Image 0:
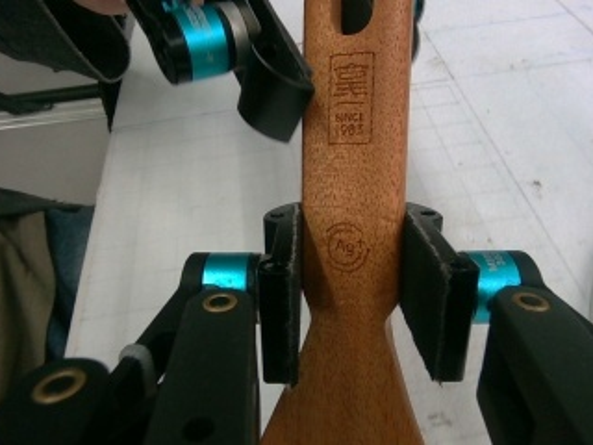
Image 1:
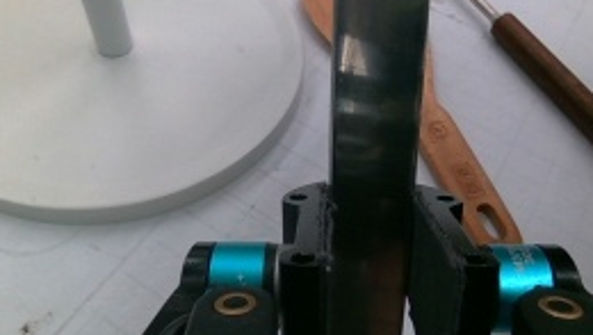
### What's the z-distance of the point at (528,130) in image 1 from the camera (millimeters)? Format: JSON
{"result_mm": 281}

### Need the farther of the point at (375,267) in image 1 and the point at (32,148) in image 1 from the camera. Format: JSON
{"result": "point at (32,148) in image 1"}

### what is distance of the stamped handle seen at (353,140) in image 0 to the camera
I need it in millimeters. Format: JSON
{"result_mm": 86}

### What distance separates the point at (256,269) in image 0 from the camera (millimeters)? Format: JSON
{"result_mm": 78}

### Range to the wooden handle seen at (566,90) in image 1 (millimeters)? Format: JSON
{"result_mm": 282}

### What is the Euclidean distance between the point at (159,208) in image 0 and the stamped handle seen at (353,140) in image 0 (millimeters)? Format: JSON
{"result_mm": 179}

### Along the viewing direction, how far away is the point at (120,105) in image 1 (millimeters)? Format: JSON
{"result_mm": 257}

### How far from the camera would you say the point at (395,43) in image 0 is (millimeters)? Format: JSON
{"result_mm": 85}

